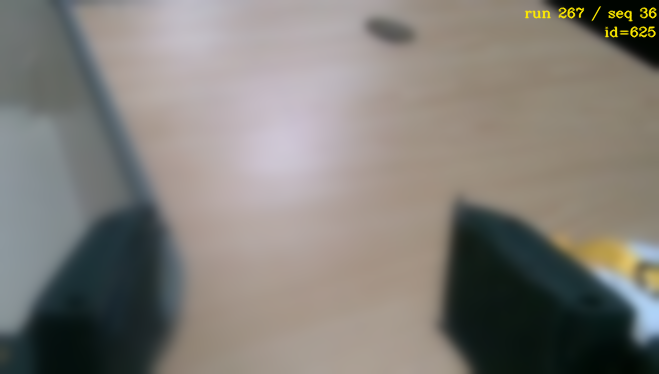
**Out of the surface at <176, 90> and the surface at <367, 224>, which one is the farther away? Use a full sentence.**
Checking the surface at <176, 90> against the surface at <367, 224>, the farther from the camera turns out to be the surface at <176, 90>.

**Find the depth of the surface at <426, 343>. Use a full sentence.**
The surface at <426, 343> has a depth from the camera of 292 millimetres.

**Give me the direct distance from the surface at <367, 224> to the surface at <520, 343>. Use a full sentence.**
The surface at <520, 343> lies at a distance from the surface at <367, 224> of about 267 millimetres.

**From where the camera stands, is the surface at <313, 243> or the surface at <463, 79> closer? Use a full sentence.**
Of the surface at <463, 79> and the surface at <313, 243>, the one nearer the lens is the surface at <313, 243>.

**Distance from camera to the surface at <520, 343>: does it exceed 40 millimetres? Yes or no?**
Yes.

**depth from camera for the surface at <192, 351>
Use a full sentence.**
The picture puts the surface at <192, 351> at a depth of 253 millimetres.

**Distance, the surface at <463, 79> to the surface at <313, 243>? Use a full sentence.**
As the crow flies, the surface at <463, 79> to the surface at <313, 243> is 263 millimetres.

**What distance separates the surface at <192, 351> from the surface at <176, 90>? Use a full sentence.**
The vector from the surface at <192, 351> to the surface at <176, 90> has a length of 220 millimetres.

